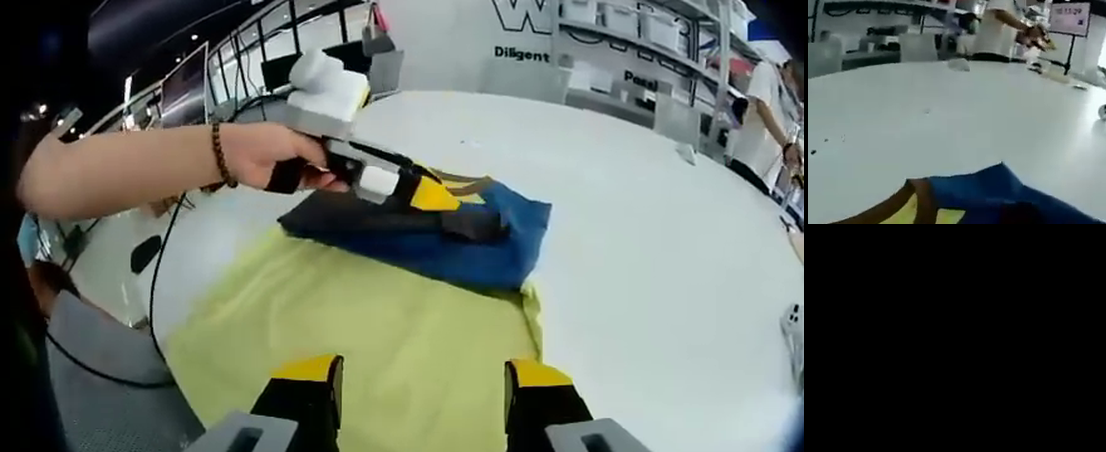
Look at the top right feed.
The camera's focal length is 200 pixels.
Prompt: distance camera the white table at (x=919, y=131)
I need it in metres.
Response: 0.315m

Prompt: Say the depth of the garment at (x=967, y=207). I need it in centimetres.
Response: 17.2cm

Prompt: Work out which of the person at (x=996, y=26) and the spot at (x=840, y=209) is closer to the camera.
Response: The spot at (x=840, y=209)

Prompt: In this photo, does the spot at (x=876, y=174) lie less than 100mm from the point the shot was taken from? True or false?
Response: False

